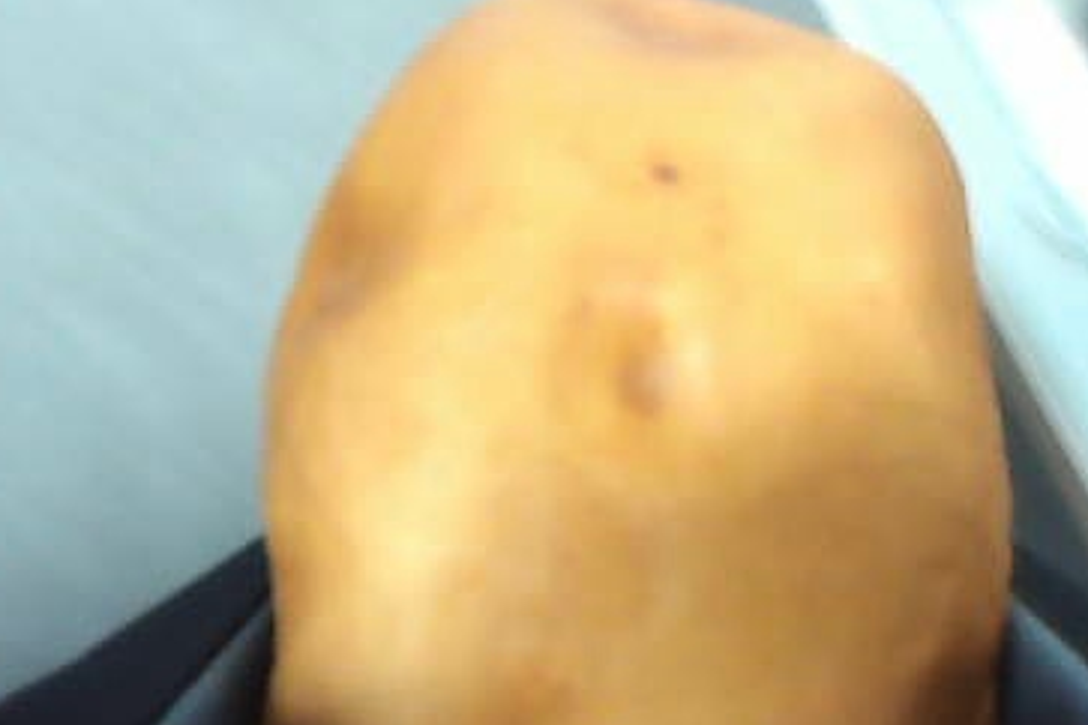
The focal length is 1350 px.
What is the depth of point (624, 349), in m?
0.086
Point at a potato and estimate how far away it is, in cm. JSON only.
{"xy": [639, 483], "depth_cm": 8.3}
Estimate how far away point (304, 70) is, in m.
0.299
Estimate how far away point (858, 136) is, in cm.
10.1
